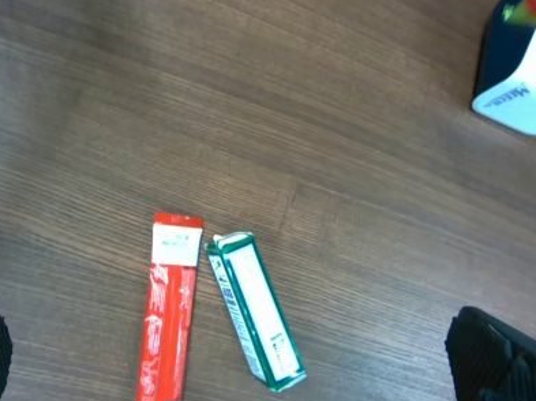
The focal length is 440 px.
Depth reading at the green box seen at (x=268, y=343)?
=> about 10.5 inches
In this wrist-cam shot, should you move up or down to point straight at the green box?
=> down
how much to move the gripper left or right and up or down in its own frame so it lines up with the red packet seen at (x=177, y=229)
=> 1.4 inches left; 3.4 inches down
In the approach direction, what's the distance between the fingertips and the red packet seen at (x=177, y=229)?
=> about 6.8 inches
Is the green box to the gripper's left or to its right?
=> right
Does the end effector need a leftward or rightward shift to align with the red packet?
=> left
